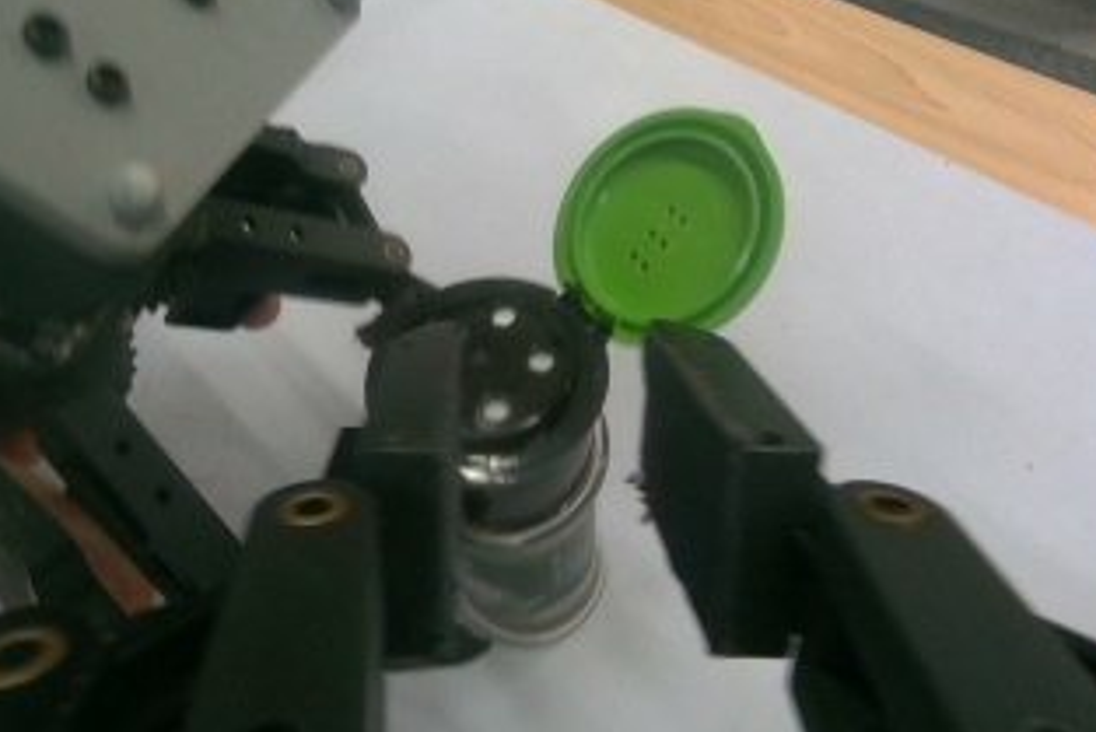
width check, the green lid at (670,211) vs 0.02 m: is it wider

yep

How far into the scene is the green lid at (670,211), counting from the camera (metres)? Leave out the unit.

0.129

